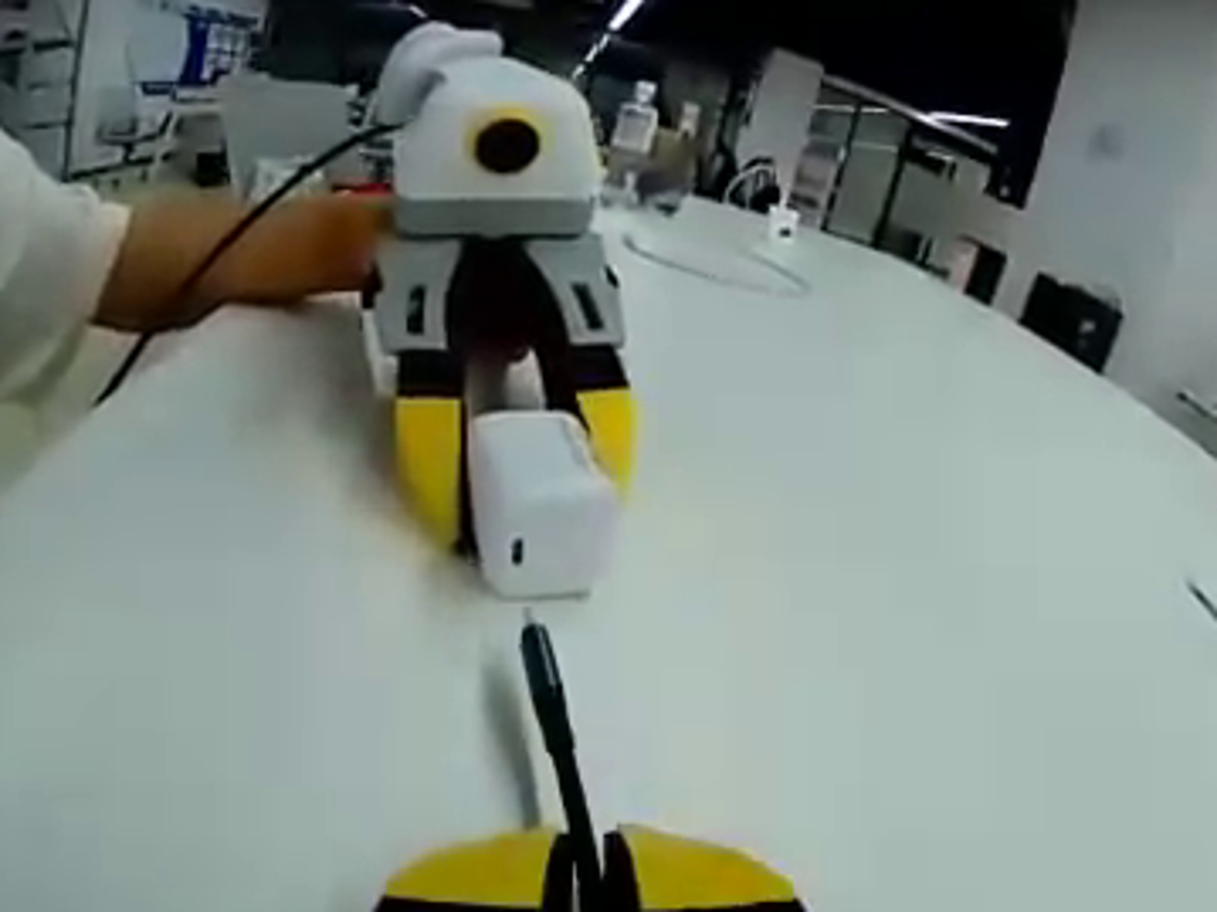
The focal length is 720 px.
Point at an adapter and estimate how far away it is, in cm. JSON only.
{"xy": [540, 510], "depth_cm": 18.6}
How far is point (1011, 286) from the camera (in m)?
2.873
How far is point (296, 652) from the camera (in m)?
0.163
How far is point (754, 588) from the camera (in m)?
0.230
